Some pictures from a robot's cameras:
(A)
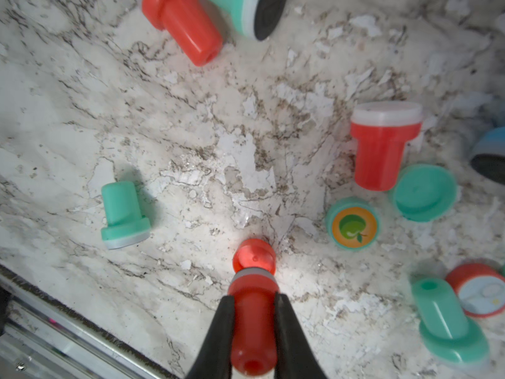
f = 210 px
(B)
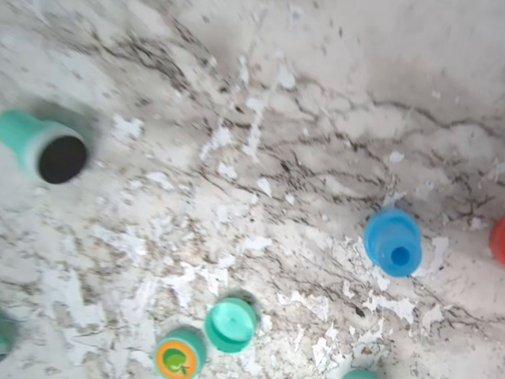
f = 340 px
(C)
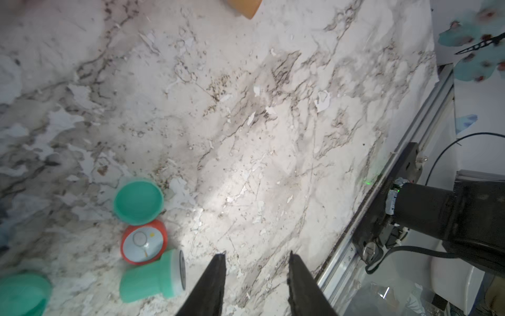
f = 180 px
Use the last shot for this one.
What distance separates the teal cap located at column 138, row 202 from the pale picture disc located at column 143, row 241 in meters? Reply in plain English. About 0.026 m apart.
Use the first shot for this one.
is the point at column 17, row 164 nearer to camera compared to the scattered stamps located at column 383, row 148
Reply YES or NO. NO
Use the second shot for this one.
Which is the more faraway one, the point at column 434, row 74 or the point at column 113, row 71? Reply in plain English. That's the point at column 113, row 71.
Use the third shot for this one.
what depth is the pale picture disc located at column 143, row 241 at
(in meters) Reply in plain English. I'd say 0.115 m.
